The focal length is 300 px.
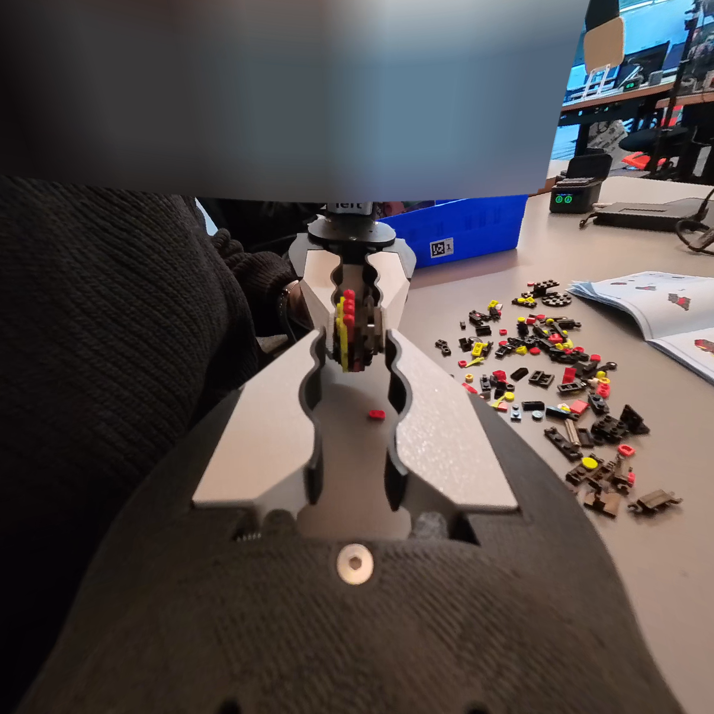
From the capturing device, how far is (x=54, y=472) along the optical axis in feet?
0.418

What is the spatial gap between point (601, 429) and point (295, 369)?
238mm

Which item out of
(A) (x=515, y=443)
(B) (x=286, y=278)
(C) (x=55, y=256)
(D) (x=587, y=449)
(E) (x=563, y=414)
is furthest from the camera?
(B) (x=286, y=278)

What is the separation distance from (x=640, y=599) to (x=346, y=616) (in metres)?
0.198

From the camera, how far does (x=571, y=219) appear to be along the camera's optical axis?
58.7 centimetres

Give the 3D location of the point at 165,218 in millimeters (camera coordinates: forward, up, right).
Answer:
(185, 86, -118)

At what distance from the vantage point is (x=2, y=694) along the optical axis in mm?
117

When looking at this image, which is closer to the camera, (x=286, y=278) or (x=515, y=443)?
(x=515, y=443)

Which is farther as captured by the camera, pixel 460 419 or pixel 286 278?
pixel 286 278

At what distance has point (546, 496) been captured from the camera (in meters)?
0.064

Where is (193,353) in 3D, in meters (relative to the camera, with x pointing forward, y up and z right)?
(0.182, 0.002, -0.099)

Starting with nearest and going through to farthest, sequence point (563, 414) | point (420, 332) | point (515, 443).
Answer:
point (515, 443), point (563, 414), point (420, 332)

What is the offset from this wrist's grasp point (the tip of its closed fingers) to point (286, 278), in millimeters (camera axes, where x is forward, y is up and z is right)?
(177, 72, -78)

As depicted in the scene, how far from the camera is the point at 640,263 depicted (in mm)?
403

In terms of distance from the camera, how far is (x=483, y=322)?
0.375 meters

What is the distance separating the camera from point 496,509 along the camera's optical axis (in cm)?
6.2

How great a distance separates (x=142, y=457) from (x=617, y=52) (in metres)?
3.155

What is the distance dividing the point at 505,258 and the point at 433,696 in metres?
0.577

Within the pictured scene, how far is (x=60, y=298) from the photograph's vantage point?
130 millimetres

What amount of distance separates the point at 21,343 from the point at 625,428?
13.73 inches

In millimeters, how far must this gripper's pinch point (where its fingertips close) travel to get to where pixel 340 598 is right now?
118

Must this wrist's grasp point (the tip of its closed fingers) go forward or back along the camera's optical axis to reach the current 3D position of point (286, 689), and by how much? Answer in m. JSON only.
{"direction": "back", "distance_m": 0.115}

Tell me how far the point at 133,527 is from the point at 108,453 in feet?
0.367

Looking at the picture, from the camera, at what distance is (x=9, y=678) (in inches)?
4.27

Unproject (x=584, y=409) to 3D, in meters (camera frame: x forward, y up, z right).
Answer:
(0.239, -0.042, 0.182)

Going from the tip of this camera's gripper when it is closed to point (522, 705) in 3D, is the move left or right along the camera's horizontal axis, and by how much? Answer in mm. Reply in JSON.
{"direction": "right", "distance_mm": 20}

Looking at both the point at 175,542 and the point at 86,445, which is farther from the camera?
the point at 86,445
